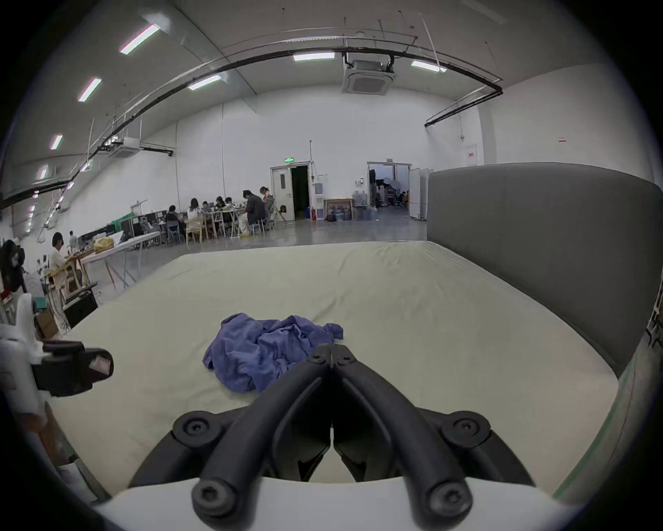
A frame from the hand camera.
### What distance separates the point at (503,289) from the camera?
a: 1.65 metres
b: 0.57 metres
c: 0.97 metres
d: 2.80 metres
b: 0.57 metres

### Range to the point at (262,243)?
a: 7.40 metres
b: 3.97 metres
b: 3.97 metres

### In the actual world, the point at (381,219) is how far from the point at (280,348)?
a: 1.59 metres
b: 3.30 metres
c: 6.84 metres
d: 14.17 metres
c: 6.84 metres

### How far into the scene is the point at (381,219), counting from the camera?
a: 4.68 metres
b: 6.66 metres
b: 6.66 metres

### In this picture, how far from the camera is the point at (224,187)?
a: 4.36 metres
b: 6.52 metres
b: 6.52 metres

### how far away is the point at (214,180) from the camera in this shot
a: 3.96 metres
b: 16.47 metres
c: 6.37 metres
d: 10.24 metres
c: 6.37 metres

